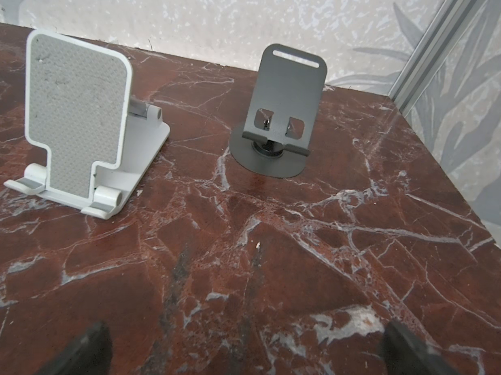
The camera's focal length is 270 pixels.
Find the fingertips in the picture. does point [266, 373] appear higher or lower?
lower
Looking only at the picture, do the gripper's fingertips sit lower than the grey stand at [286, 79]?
yes
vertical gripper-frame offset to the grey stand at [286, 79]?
5 cm up
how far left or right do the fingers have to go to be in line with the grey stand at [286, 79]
4 cm right
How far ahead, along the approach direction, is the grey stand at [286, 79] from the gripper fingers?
18 cm
